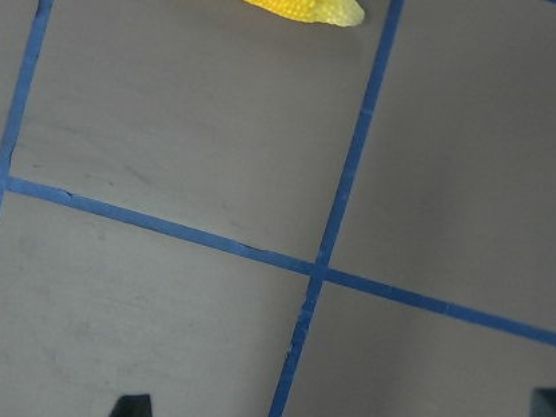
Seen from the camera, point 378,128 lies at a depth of 442 mm.
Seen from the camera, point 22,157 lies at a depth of 445 mm.
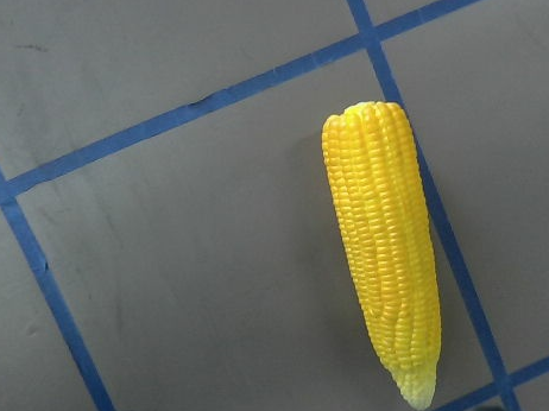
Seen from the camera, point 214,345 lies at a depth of 347 mm.
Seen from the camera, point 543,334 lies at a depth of 368 mm.
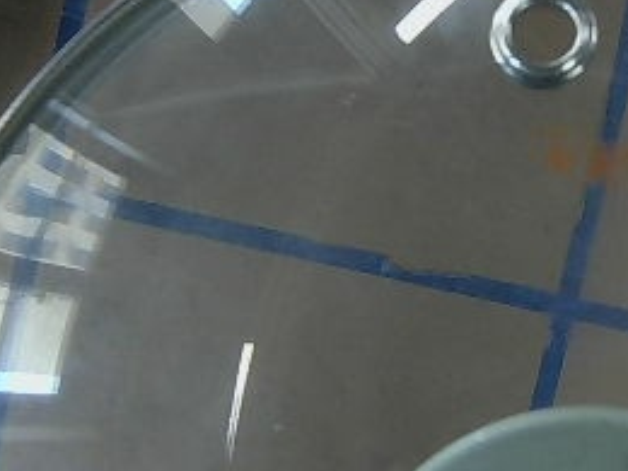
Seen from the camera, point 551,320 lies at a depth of 481 mm.
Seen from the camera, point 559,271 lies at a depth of 469 mm.
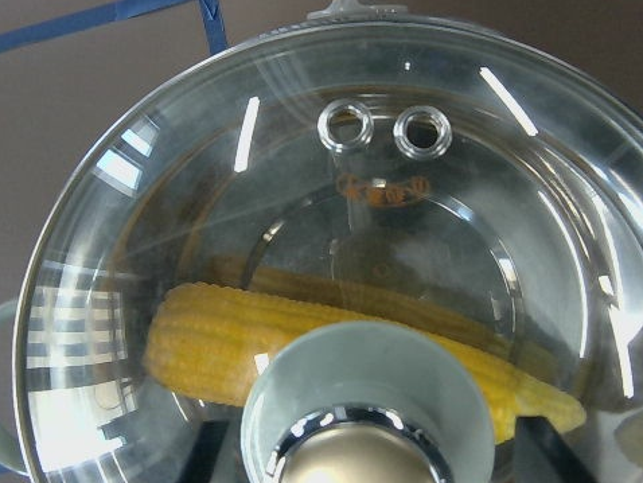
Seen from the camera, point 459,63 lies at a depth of 187 mm.
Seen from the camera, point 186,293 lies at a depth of 252 mm.
